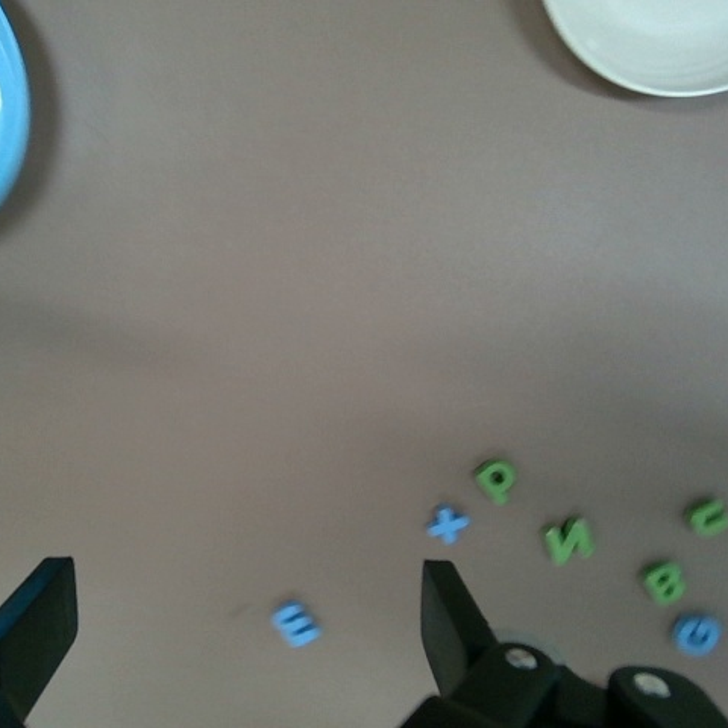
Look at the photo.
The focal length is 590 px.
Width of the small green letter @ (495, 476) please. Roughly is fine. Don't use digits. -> Three centimetres
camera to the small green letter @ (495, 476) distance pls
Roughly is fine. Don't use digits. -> Forty-five centimetres
